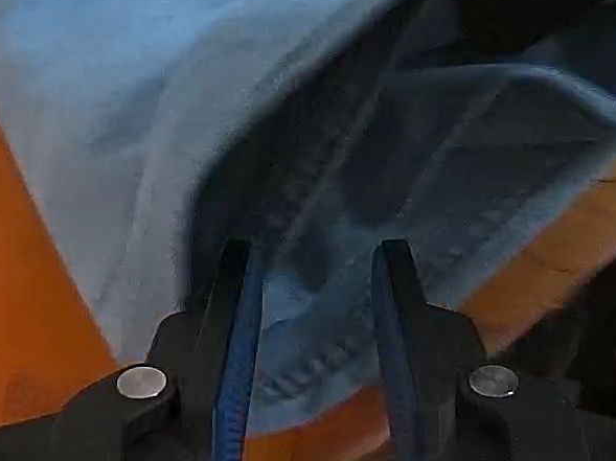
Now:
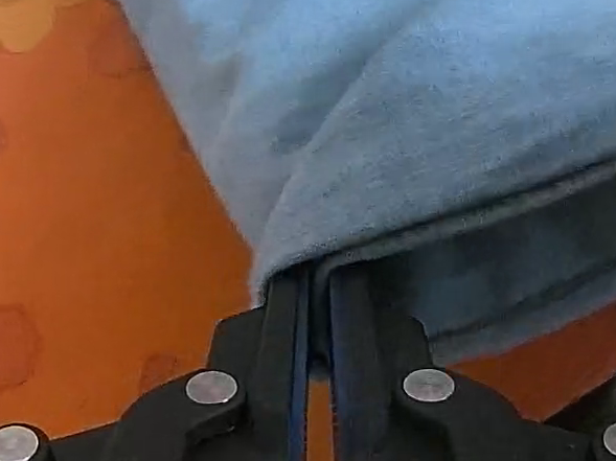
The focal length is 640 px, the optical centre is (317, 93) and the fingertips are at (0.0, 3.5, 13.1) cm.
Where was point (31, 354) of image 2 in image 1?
out of view
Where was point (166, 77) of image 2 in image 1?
[6, 127]
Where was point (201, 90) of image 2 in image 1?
[30, 135]
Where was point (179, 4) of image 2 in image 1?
[10, 56]
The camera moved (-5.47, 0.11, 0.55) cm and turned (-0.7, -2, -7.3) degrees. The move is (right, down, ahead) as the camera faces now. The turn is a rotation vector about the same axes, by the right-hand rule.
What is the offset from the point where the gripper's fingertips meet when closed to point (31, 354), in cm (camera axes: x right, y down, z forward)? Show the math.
In image 1: out of view, so can't triangulate
Depth ≈ 18.2 cm
Right of the camera ≈ -9.3 cm
Down from the camera ≈ 8.6 cm
Offset = (right, down, depth) - fingertips = (-9.3, 8.6, 18.2) - (0.0, 3.5, 13.1) = (-9.3, 5.1, 5.1) cm
Between the fingers? no
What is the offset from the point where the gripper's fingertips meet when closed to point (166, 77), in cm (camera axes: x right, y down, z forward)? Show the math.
In image 1: (6, 127)
Lens distortion: too large to triangulate
Depth ≈ 20.9 cm
Right of the camera = (x - centre x) × depth / focal length = (166 - 317) × 20.9 / 640 = -4.9 cm
Down from the camera = (y - centre y) × depth / focal length = (77 - 93) × 20.9 / 640 = -0.5 cm
Offset = (right, down, depth) - fingertips = (-4.9, -0.5, 20.9) - (0.0, 3.5, 13.1) = (-4.9, -4.0, 7.8) cm
Between the fingers? no
